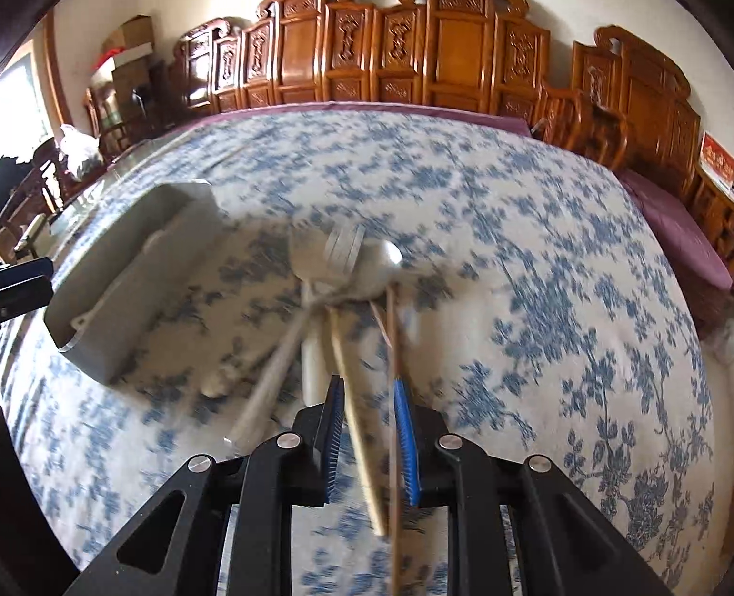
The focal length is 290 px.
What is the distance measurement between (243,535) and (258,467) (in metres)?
0.02

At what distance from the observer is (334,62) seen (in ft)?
3.16

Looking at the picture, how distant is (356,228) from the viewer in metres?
0.26

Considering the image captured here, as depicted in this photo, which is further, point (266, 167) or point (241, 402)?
point (266, 167)

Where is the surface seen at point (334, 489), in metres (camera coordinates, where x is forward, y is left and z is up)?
(0.128, 0.017, -0.099)

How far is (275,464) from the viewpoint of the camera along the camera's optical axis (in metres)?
0.06

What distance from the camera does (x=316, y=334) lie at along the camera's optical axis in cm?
18.8

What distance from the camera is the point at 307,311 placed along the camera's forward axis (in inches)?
7.94

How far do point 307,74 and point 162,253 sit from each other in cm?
128.9

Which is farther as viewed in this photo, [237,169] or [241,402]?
[237,169]

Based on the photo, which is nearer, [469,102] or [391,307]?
[391,307]

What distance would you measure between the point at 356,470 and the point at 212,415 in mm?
95

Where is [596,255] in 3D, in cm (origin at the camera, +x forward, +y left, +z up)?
(23.6, -23.9, 4.8)

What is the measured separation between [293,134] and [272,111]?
2.804 feet

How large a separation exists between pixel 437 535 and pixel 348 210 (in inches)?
10.77

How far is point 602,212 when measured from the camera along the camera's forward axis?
0.964ft

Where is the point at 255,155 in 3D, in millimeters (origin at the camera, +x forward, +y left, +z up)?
(407, 178, 230)

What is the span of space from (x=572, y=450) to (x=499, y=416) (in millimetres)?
57

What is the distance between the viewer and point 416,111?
0.89 m

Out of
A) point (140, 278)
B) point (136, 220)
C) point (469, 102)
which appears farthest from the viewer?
point (469, 102)

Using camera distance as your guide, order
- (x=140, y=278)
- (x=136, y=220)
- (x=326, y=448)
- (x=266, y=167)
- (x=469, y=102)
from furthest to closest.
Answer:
(x=469, y=102) → (x=266, y=167) → (x=136, y=220) → (x=140, y=278) → (x=326, y=448)

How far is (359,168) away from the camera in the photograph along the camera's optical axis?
0.34 m

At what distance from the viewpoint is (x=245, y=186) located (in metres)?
0.34
